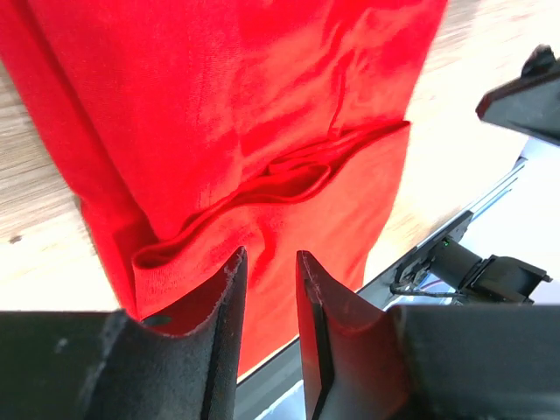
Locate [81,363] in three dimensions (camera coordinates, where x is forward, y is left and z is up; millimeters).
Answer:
(30, 18, -14)

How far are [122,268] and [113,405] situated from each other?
14.9 centimetres

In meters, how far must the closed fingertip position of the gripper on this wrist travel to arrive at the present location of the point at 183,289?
0.06

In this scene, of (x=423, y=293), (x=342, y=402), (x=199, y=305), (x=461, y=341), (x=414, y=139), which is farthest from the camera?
(x=423, y=293)

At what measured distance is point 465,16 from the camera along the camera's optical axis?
26.2 centimetres

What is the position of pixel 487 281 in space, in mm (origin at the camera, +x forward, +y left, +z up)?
(468, -284, -95)

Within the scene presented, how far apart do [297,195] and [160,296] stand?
9.6 centimetres

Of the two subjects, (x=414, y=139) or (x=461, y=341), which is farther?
(x=414, y=139)

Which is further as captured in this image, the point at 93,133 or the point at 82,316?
the point at 93,133

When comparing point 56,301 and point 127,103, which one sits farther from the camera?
point 56,301

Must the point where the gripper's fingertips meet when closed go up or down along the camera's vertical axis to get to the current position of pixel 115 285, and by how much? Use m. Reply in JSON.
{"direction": "down", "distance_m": 0.019}

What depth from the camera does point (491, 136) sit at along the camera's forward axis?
455mm

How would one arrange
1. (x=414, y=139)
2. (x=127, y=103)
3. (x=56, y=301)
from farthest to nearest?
(x=414, y=139) → (x=56, y=301) → (x=127, y=103)

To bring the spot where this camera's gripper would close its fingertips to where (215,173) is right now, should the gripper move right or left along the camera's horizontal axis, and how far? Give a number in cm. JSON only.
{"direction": "left", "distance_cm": 2.8}

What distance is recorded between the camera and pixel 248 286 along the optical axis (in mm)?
239

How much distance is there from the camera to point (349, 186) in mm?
241

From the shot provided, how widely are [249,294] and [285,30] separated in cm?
16.9

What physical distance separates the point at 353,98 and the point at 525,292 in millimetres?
395

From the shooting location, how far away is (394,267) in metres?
0.47

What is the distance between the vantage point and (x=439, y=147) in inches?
14.35

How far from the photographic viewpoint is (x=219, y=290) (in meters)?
0.10

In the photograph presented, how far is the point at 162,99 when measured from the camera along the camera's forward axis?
12.7 cm

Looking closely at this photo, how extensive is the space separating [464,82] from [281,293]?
259 millimetres

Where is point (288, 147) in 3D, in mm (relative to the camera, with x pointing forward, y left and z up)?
(201, -4, 38)

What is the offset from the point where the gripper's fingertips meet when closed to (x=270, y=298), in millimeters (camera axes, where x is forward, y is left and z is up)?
(118, 5, -49)

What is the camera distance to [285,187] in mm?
208
